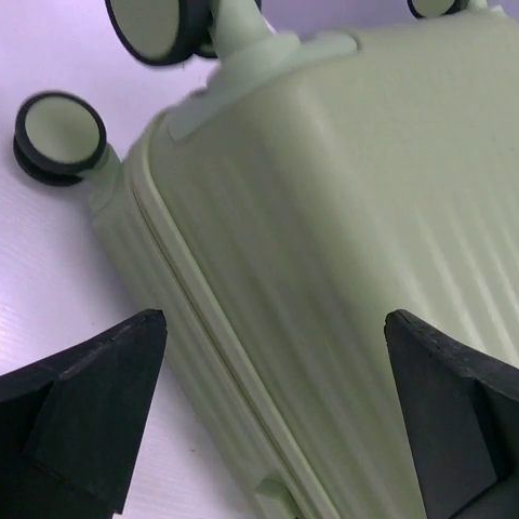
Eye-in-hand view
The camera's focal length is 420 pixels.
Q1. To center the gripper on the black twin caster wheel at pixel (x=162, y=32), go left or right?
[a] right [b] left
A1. b

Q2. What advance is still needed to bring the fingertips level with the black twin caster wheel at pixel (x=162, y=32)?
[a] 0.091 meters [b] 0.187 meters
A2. a

